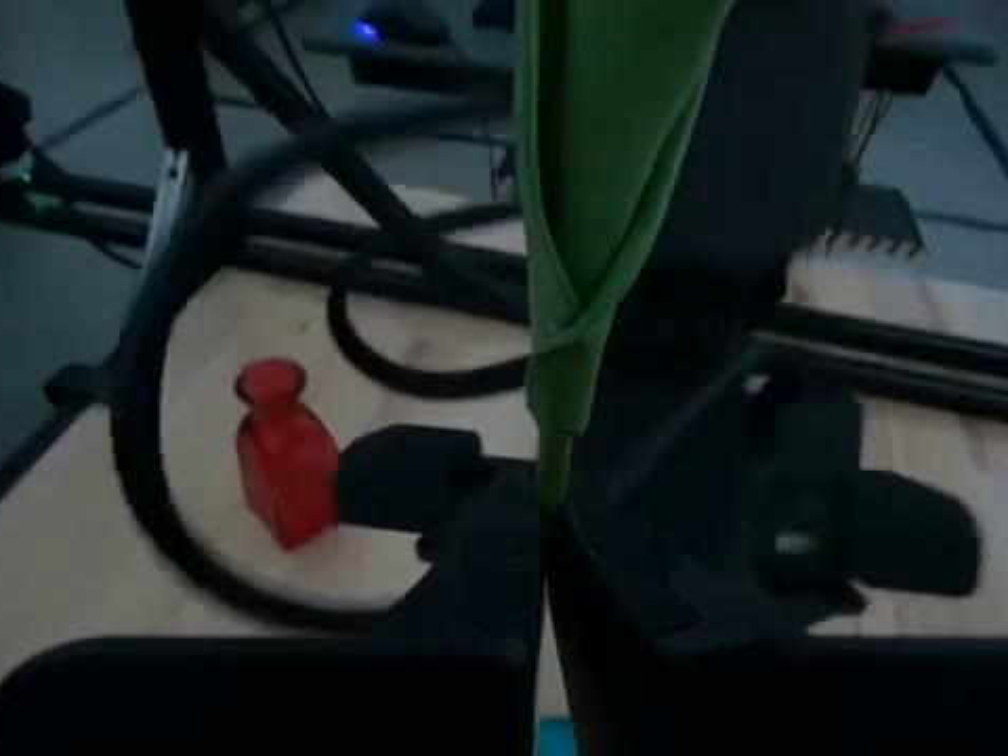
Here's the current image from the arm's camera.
Input: If the camera faces along -z, as in OpenGL, which would have the larger z coordinate, the folded green leaf or the red vase?
Output: the folded green leaf
Input: Would the folded green leaf lead if the folded green leaf and the red vase got reeled in toward the camera together?
Output: yes
Input: If the arm must stay on the far side of the red vase from the folded green leaf, which side of the red vase should it be on, right or left?
Output: left
Input: Sweeping your eyes right to left across the picture, which one do you see second, the folded green leaf or the red vase?
Output: the red vase
